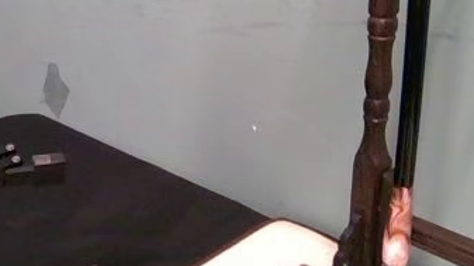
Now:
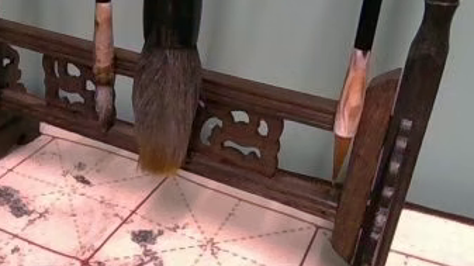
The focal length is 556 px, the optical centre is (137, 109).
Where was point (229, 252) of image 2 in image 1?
out of view
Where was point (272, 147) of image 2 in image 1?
out of view
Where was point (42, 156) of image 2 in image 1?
out of view
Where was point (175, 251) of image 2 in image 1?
out of view
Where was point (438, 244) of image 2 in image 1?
out of view
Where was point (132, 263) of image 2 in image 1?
out of view
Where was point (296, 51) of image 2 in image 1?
out of view
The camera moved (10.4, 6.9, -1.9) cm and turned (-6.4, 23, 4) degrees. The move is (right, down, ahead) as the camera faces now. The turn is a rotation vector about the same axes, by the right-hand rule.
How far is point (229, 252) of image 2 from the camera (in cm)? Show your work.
Match in image 1: out of view, so can't triangulate
Estimated depth ≈ 30.7 cm
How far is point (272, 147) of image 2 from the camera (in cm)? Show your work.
Match in image 1: out of view, so can't triangulate
Estimated depth ≈ 26.4 cm
